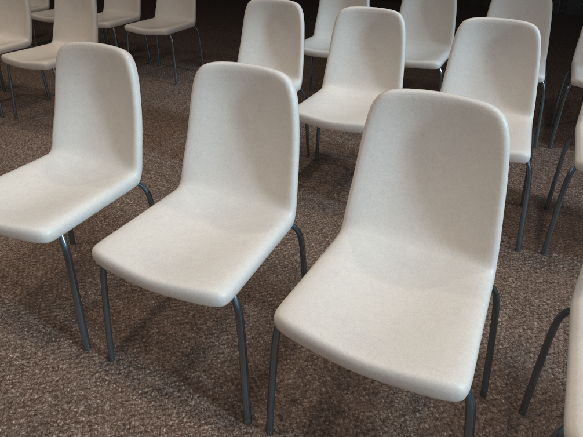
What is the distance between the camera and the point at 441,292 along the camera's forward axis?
4.30ft

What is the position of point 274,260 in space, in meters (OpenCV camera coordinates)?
(-0.07, 0.17, 2.18)

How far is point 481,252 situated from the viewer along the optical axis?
1.36 metres

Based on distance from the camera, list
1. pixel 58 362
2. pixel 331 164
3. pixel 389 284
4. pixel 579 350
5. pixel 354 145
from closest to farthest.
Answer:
pixel 579 350, pixel 389 284, pixel 58 362, pixel 331 164, pixel 354 145

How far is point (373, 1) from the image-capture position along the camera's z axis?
8.26 meters

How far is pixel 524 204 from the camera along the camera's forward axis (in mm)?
2133

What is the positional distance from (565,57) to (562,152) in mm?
3461

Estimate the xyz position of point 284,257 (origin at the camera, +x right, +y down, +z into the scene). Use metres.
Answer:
(-0.03, 0.16, 2.19)

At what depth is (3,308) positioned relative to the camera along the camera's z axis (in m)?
1.93

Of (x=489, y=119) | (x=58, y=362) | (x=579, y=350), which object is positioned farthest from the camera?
(x=58, y=362)

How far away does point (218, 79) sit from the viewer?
157cm

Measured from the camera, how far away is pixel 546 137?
3299mm

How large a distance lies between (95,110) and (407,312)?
1.34 m

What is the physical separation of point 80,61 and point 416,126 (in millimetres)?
1241

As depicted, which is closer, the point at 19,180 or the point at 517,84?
the point at 19,180

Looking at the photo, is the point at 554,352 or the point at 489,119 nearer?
the point at 489,119

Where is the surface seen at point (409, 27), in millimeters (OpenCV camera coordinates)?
(864, -1385, 3548)

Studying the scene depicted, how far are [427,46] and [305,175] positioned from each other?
151 centimetres

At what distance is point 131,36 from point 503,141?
18.0ft

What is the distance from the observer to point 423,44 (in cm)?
353

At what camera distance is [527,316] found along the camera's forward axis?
1915mm

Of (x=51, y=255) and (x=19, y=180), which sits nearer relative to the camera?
(x=19, y=180)

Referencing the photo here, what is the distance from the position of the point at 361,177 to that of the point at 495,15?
2481mm
